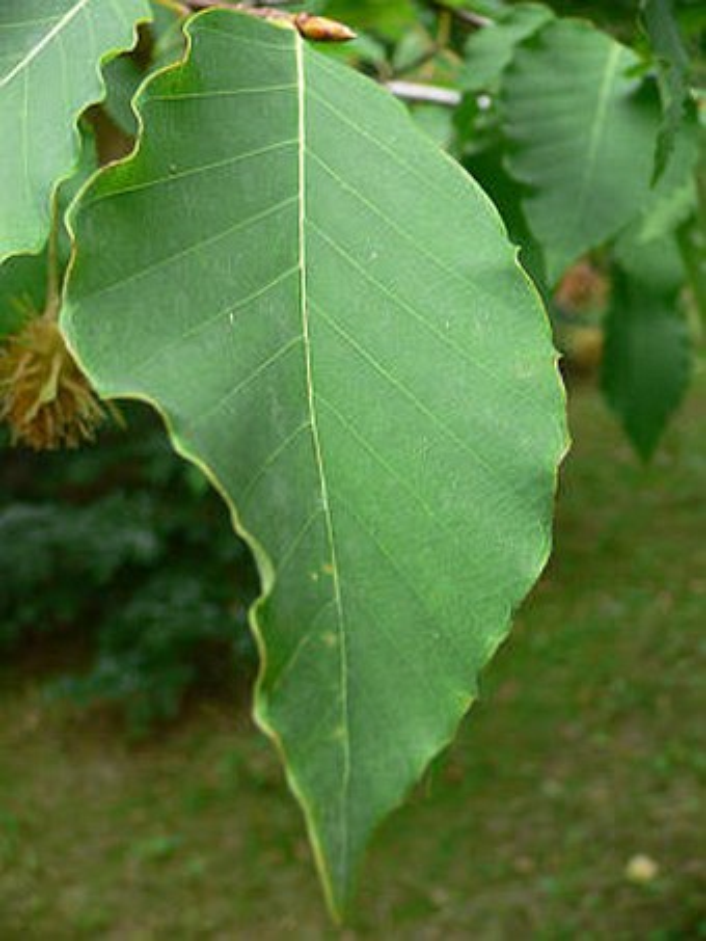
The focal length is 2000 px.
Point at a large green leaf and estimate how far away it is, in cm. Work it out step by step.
Location: (333, 397)
Endpoints: (233, 17), (420, 771)
Size in the image = sqrt((420 - 233)**2 + (771 - 17)**2) = 777 px
Real size ~ 9.4 cm
Distance = focal length * real size / size in the image = 2000 * 9.4 / 777 = 24.2 cm
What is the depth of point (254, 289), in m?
0.246
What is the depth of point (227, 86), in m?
0.260
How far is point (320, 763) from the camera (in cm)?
21.9
